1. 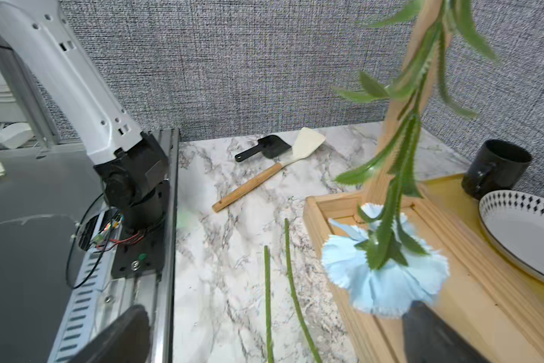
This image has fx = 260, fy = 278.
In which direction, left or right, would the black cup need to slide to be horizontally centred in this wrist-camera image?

left

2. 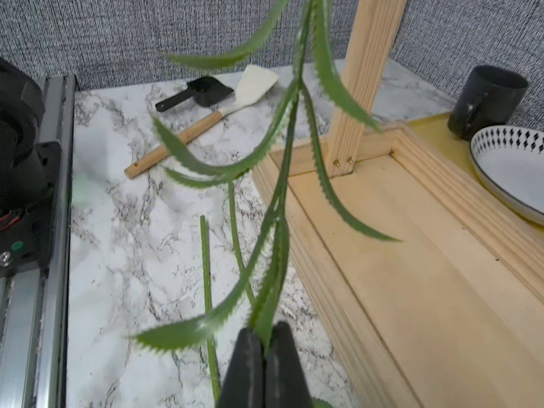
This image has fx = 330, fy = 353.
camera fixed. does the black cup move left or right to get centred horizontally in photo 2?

left

